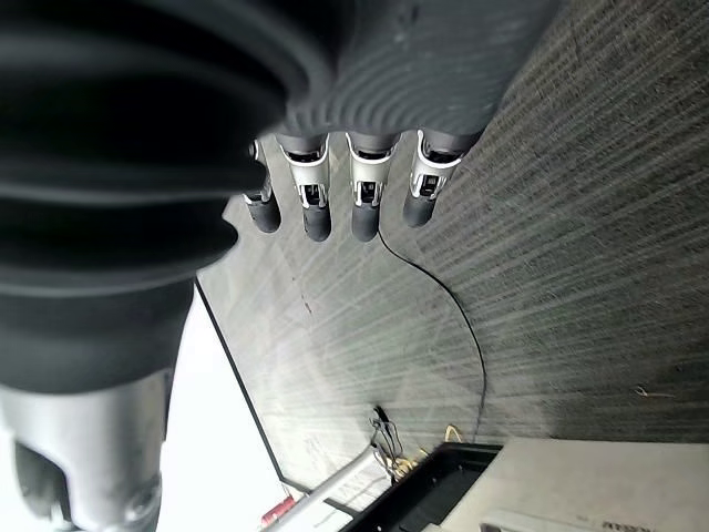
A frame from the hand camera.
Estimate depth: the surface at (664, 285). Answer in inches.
Somewhere near 21.8 inches.
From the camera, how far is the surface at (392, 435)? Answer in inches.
Somewhere near 53.6 inches.
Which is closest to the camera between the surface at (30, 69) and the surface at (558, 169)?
The surface at (30, 69), it seems.
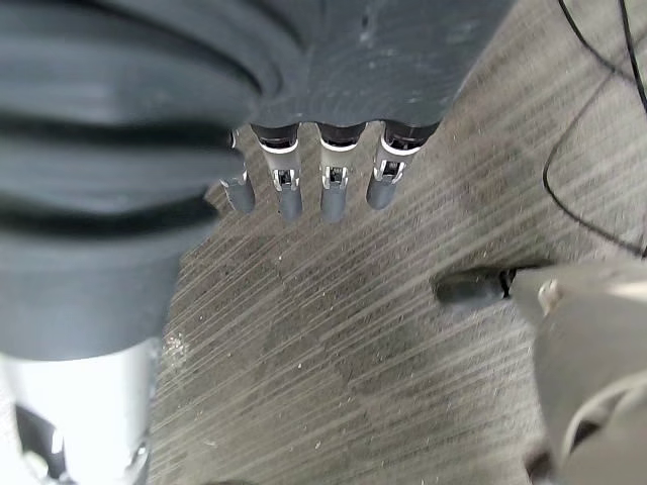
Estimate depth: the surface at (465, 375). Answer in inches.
Somewhere near 22.3 inches.
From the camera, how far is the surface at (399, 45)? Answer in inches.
Somewhere near 2.8 inches.
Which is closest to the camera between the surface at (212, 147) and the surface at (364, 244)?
The surface at (212, 147), it seems.
